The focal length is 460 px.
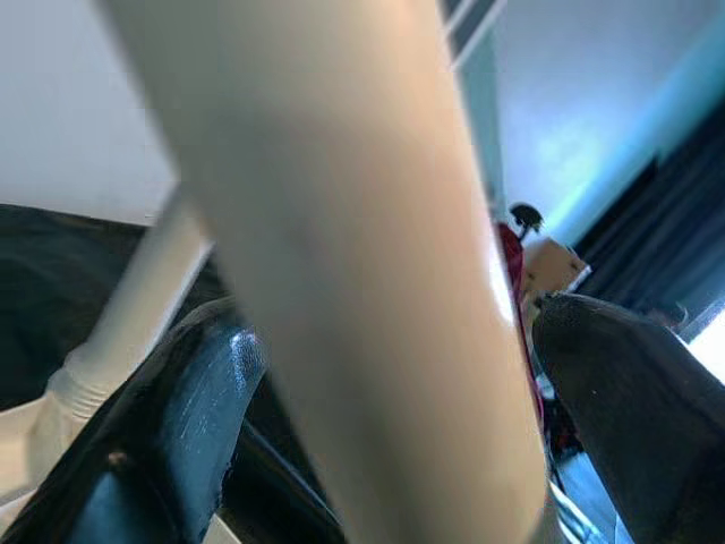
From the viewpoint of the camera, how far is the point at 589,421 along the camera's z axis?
3.22 inches

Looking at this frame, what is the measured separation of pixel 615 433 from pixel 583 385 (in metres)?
0.010

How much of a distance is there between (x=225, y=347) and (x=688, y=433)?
2.68 inches

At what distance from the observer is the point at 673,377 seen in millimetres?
65

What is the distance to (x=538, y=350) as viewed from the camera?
0.337ft

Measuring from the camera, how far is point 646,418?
68 millimetres

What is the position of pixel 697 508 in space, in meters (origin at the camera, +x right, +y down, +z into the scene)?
(0.044, 0.032, 0.061)

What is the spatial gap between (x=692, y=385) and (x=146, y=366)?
78mm

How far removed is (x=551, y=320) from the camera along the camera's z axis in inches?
3.78

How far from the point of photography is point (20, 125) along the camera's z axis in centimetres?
38.5

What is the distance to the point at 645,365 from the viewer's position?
6.9cm

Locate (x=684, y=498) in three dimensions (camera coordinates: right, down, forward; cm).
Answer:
(4.3, 3.1, 6.2)

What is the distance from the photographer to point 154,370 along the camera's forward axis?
66mm

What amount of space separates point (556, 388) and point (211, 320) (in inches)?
2.79
